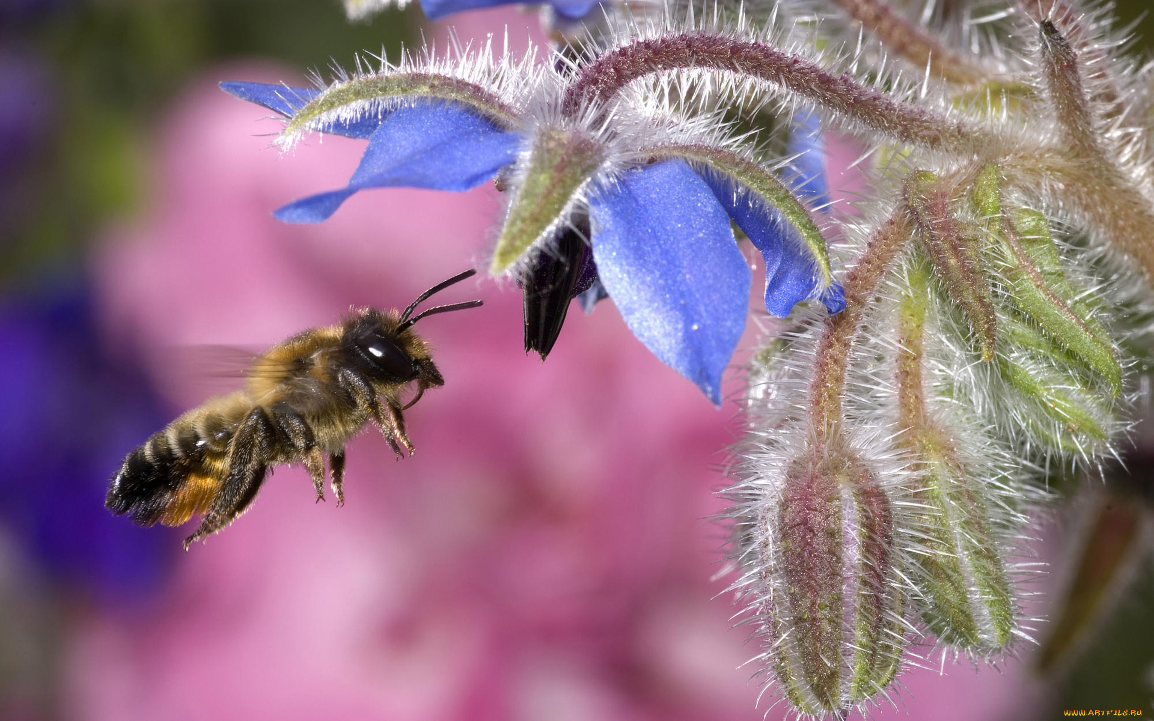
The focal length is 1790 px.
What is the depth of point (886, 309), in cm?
6.4
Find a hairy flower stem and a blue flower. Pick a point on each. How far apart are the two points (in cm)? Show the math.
Hairy flower stem: at (777, 74), depth ≈ 6.2 cm
Blue flower: at (619, 203), depth ≈ 5.9 cm
Offset across the image ≈ 0.7 cm
Depth offset = 6.2 - 5.9 = 0.3 cm
Total distance = √(offset across the image² + depth offset²) = √(0.7² + 0.3²) = 0.8 cm
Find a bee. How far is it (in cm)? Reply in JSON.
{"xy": [284, 419], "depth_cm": 7.4}
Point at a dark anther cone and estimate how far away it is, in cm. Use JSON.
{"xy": [555, 288], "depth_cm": 6.2}
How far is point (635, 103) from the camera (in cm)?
6.2
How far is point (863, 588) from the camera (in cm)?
6.1
